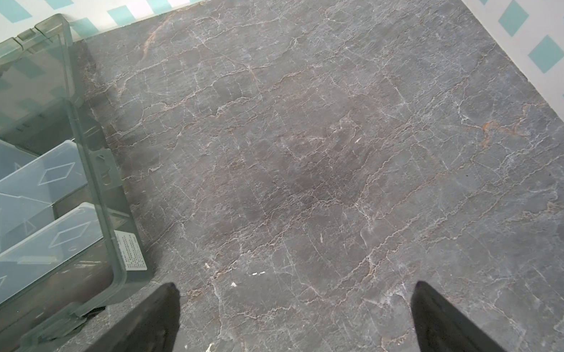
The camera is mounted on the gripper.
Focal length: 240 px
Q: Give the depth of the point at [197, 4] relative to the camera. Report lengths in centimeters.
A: about 35 centimeters
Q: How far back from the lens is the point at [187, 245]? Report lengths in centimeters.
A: about 24 centimeters
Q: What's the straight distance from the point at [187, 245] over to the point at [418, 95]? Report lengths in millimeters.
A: about 279 millimeters
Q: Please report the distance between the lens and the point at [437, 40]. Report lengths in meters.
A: about 0.27 meters
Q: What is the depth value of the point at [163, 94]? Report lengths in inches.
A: about 12 inches
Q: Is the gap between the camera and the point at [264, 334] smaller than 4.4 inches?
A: nope
